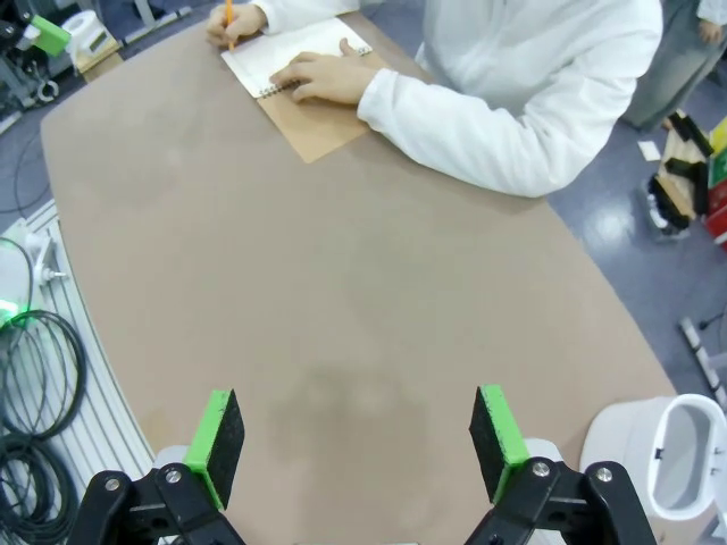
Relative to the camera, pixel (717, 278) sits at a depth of 1.53 m.
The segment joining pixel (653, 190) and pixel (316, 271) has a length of 1.77 m.
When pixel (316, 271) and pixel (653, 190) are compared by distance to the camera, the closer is pixel (316, 271).
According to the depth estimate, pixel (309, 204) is 0.51 m from the camera.
